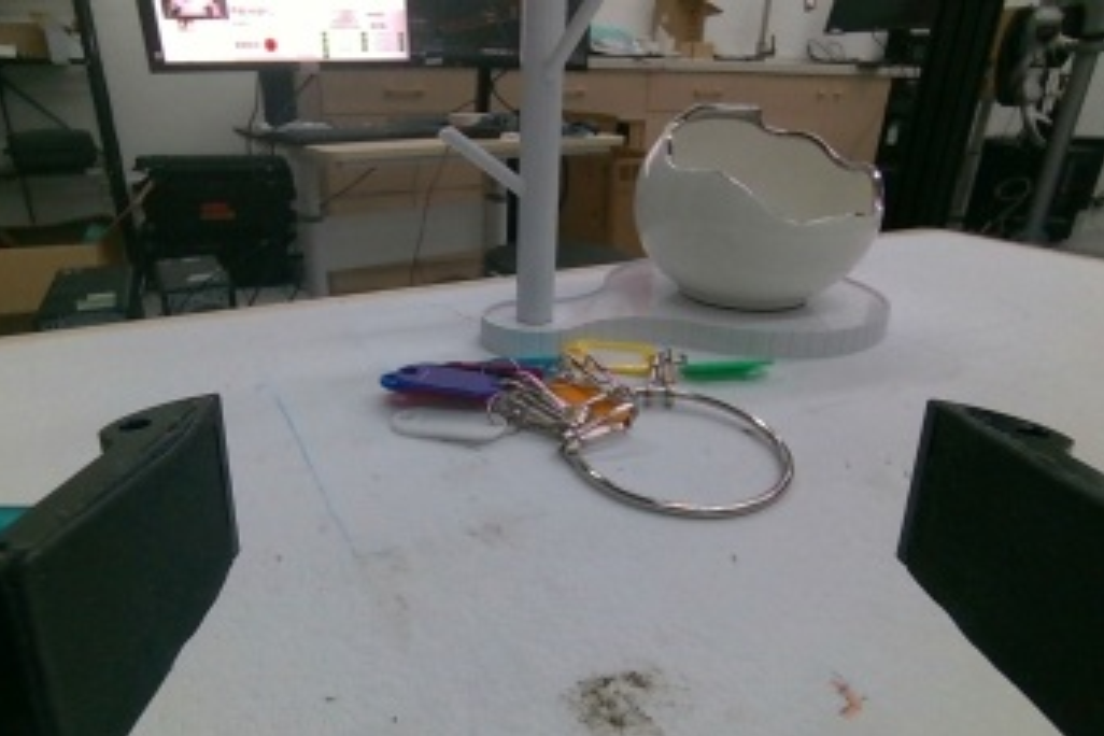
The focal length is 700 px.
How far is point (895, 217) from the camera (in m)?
1.665
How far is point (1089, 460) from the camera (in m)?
0.273
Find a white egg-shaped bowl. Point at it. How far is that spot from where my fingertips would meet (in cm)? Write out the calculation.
Where the fingertips would meet: pixel (557, 433), depth ≈ 11.4 cm
White egg-shaped bowl: pixel (756, 204), depth ≈ 35.3 cm
Forward = object depth - fingertip depth = 35.3 - 11.4 = 23.9 cm
Right of the fingertips ≈ 12.1 cm
Down from the fingertips ≈ -10.0 cm
Straight-line distance = sqrt(forward^2 + right^2 + down^2) = sqrt(23.9^2 + 12.1^2 + (-10.0)^2) = 28.6 cm
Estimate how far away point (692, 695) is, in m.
0.166
